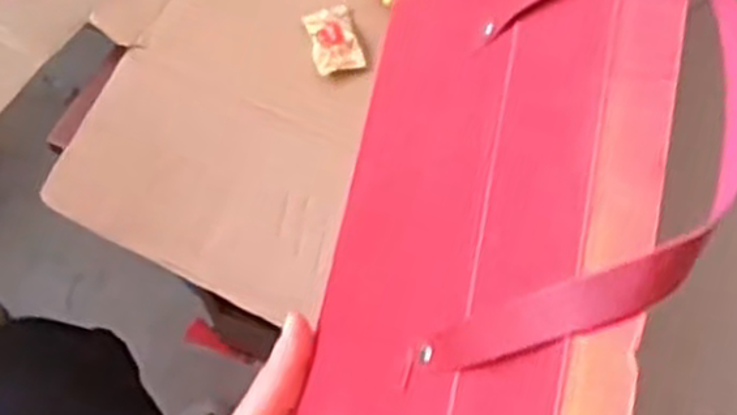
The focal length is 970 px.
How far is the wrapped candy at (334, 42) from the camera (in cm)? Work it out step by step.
Edge pixels: (325, 8), (344, 75)
Physical span: about 4.6 cm
Span in the image = sqrt((344 - 325)^2 + (75 - 8)^2) = 70 px
Distance = focal length * physical span / span in the image = 970 * 4.6 / 70 = 63.7 cm
